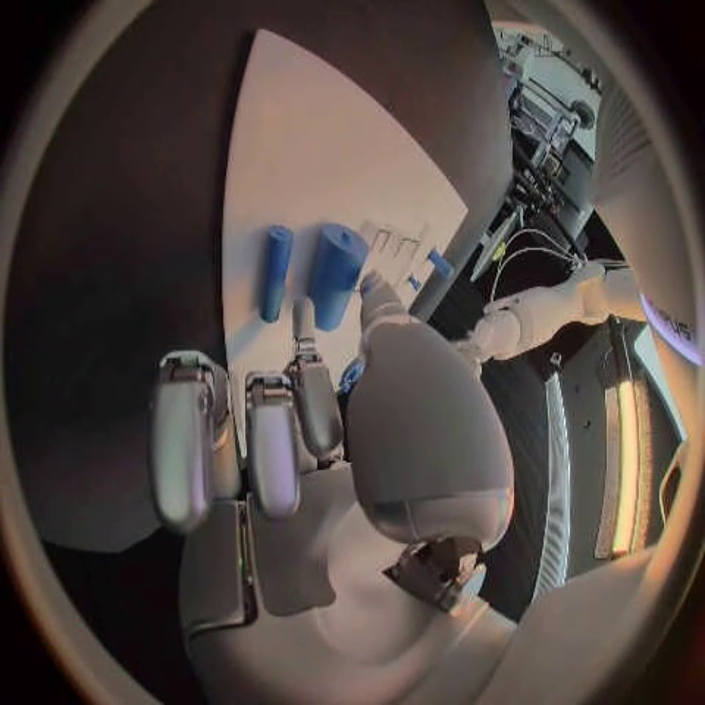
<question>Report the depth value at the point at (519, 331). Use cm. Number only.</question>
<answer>34.1</answer>
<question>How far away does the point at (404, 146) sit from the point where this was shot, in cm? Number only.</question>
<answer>11.8</answer>
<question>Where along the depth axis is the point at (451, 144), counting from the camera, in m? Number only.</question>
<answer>0.148</answer>
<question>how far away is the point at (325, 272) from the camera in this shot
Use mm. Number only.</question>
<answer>127</answer>
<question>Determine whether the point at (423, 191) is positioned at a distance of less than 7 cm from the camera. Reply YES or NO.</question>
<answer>NO</answer>
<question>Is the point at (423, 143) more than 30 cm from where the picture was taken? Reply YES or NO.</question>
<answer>NO</answer>
